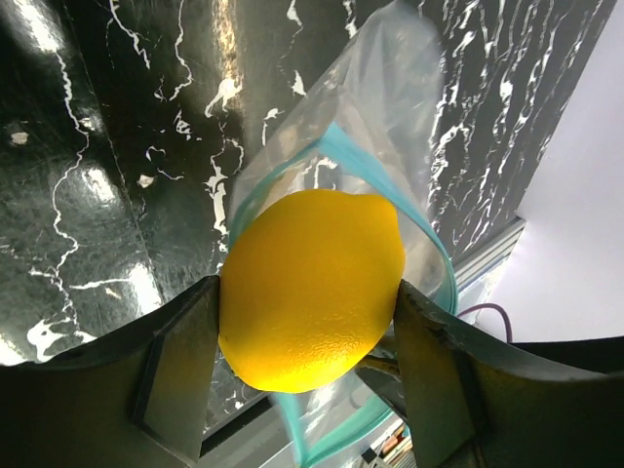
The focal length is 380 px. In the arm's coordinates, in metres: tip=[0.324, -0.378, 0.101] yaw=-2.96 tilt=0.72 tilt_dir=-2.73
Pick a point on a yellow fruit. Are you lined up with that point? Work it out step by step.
Yellow fruit: at (310, 275)
Spot straight below the gripper: (308, 286)
Gap right in the picture ≈ -0.010 m
Gap up in the picture ≈ 0.022 m
Picture right, in the arm's axes = (cos(yaw), sin(yaw)) = (cos(-2.96), sin(-2.96)) = (-0.984, -0.181)
Picture up, in the arm's axes = (-sin(yaw), cos(yaw)) = (0.181, -0.984)
Move = gap right × picture right + gap up × picture up = -0.010 × (-0.984, -0.181) + 0.022 × (0.181, -0.984) = (0.014, -0.020) m
Goal = tip + move = (0.324, -0.378) + (0.014, -0.020) = (0.338, -0.398) m
Distance to move = √(0.014² + (-0.020)²) = 0.024 m
Lined up (within 0.02 m)? 0.024 ≥ 0.02, so no
